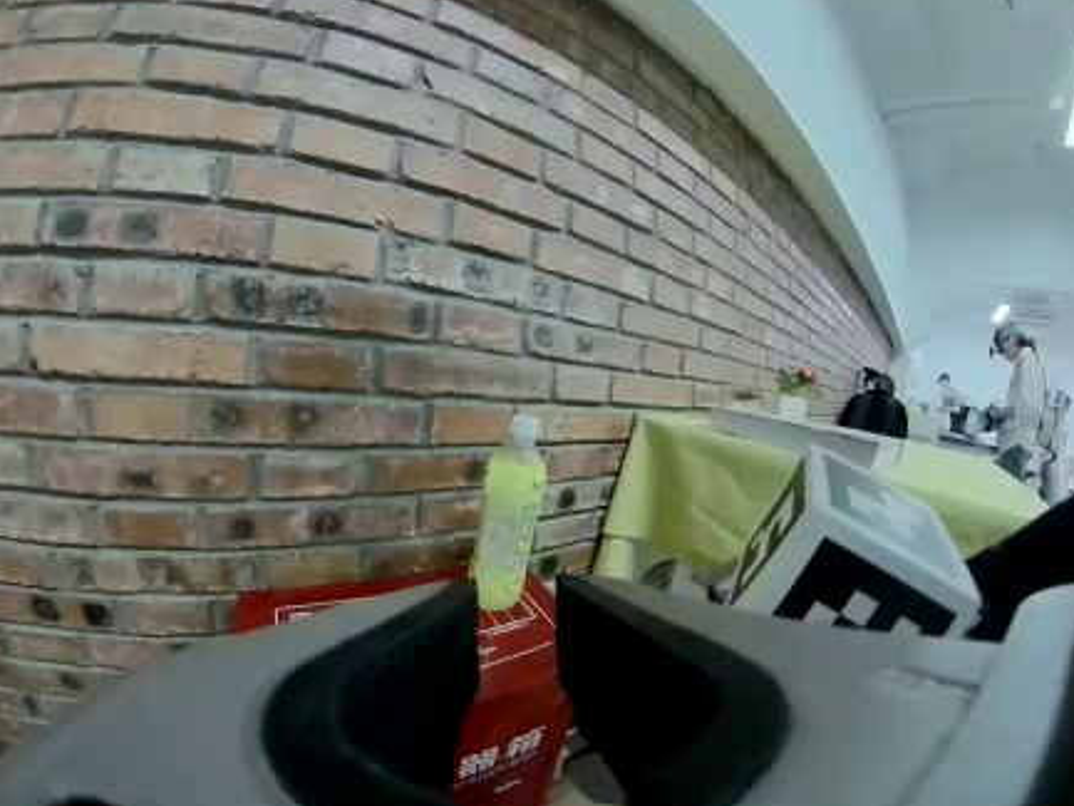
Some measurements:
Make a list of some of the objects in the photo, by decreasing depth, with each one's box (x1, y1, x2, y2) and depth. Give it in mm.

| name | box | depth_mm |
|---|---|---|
| potted plant | [776, 365, 819, 422] | 727 |
| green tablecloth | [595, 414, 1047, 578] | 505 |
| yellow-green drink bottle | [474, 414, 546, 613] | 367 |

